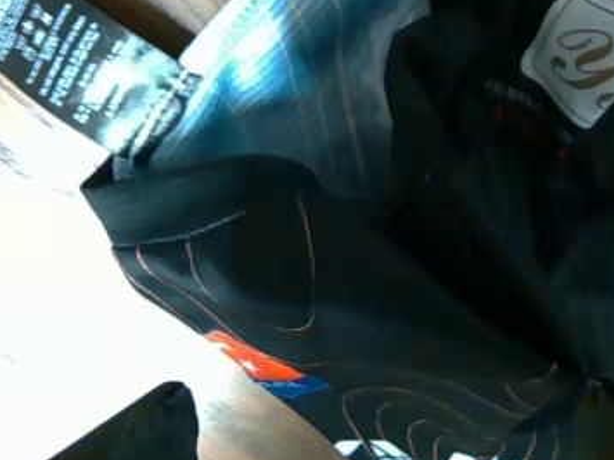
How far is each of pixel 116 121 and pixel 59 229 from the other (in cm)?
4.2

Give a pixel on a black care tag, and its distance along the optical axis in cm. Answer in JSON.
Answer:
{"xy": [37, 18], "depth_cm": 14.8}

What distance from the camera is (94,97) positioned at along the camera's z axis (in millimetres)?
152

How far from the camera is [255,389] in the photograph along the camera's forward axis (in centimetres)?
19.7

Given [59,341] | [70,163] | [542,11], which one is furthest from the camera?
[59,341]

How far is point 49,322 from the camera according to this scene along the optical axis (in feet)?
0.616

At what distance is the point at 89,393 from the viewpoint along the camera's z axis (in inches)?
7.79

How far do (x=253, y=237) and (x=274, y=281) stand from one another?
1.2 centimetres

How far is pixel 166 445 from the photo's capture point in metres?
0.092

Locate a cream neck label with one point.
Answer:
[601, 54]

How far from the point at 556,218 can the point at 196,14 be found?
114mm

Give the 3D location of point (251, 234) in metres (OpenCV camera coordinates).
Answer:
(-0.013, 0.001, 0.146)

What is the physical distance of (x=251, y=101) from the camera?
0.493 feet

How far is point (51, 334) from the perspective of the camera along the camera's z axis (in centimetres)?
18.9

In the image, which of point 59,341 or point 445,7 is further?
point 59,341

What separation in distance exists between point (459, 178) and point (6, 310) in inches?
5.61

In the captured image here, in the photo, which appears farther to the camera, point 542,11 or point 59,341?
point 59,341

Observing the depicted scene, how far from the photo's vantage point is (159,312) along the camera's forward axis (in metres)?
0.186

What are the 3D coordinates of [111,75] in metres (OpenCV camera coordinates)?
(-0.049, -0.040, 0.150)
